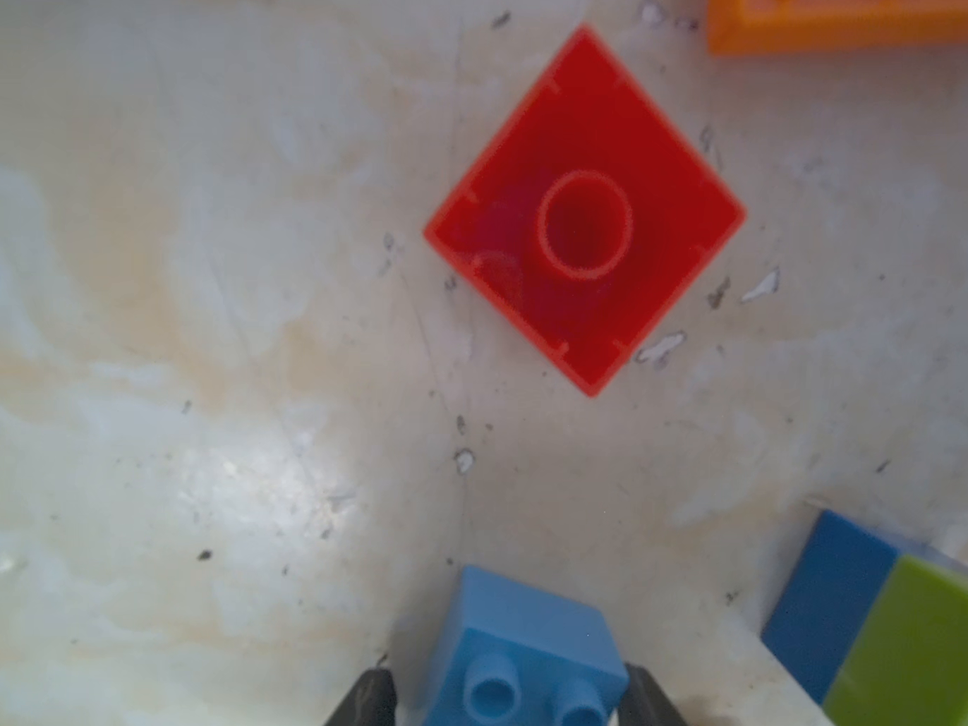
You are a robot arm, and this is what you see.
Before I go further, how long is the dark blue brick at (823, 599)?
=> Roughly 3.1 cm.
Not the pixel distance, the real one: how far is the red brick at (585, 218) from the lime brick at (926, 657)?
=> About 8.7 cm, straight-line.
